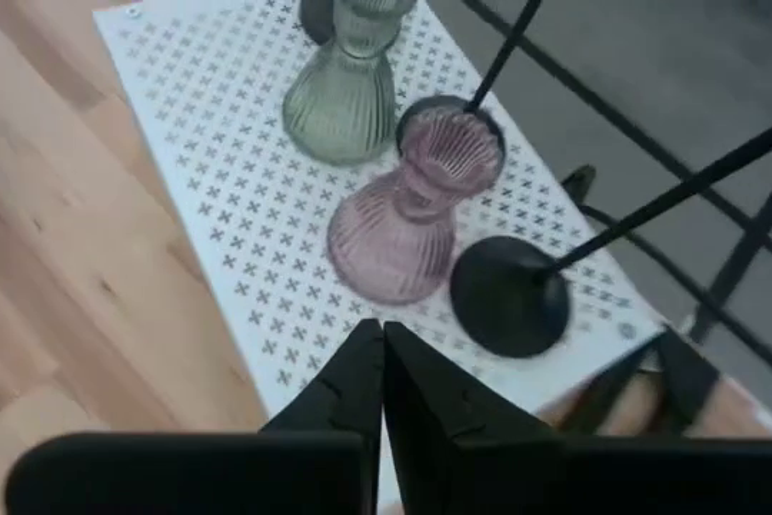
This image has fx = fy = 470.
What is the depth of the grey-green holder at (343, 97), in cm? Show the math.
True span ≈ 5.1 cm
Edge pixels: (302, 70), (393, 85)
Span in the image = √((393 - 302)² + (85 - 70)²) = 92 px
Depth = focal length × true span / span in the image = 470 × 5.1 / 92 = 26.1 cm
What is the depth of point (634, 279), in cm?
147.9
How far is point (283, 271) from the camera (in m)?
0.240
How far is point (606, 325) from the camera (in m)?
0.260
